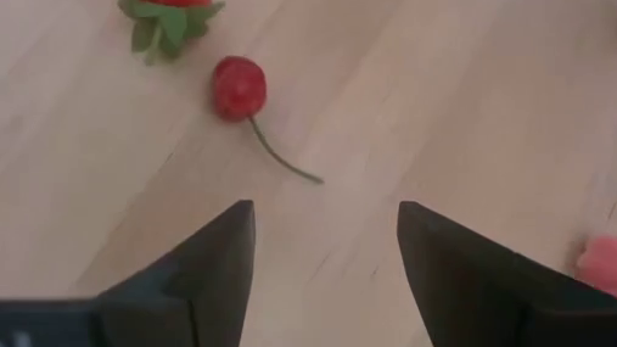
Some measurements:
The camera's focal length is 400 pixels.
pixel (528, 173) depth from viewpoint: 213 mm
sensor-to-cherry at (237, 84) distance: 150 mm
camera-to-pixel (164, 162) distance: 160 mm
depth at pixel (181, 203): 162 mm
